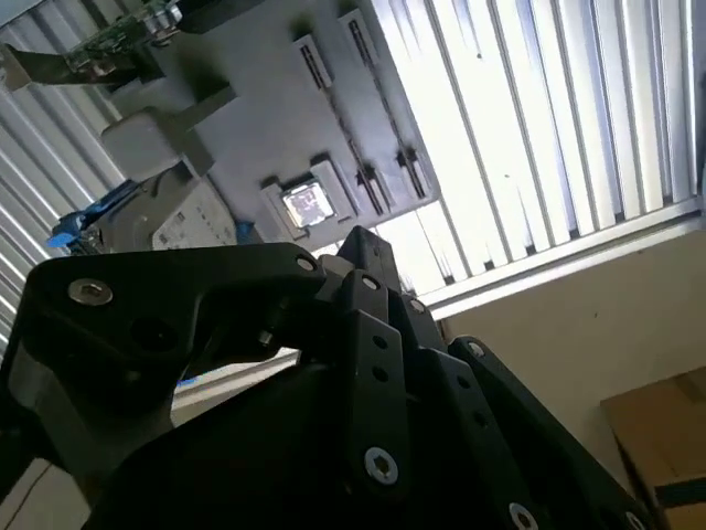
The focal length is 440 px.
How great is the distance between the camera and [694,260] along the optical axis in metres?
0.792

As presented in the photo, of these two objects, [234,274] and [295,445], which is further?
[234,274]

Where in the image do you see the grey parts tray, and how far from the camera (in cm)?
(254,123), 33.8 cm

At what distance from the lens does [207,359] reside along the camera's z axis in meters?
0.094

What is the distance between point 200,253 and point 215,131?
0.910 ft

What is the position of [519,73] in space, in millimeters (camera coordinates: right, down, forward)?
(125, -143, 325)

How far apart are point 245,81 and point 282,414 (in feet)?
0.999

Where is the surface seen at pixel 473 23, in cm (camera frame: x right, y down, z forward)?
(8.7, -17.1, 30.8)

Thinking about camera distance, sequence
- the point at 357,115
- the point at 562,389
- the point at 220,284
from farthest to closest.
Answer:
the point at 562,389 > the point at 357,115 > the point at 220,284

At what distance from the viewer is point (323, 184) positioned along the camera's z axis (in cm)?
35.5

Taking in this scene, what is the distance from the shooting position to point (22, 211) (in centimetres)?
38.8

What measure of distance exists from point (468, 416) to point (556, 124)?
33.0cm

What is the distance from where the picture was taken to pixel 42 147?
357 mm

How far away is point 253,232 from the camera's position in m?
0.376

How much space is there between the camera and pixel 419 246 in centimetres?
40.3

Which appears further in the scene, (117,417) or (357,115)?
(357,115)

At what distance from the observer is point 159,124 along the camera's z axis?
0.687 ft

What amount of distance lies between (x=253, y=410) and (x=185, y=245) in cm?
25.0
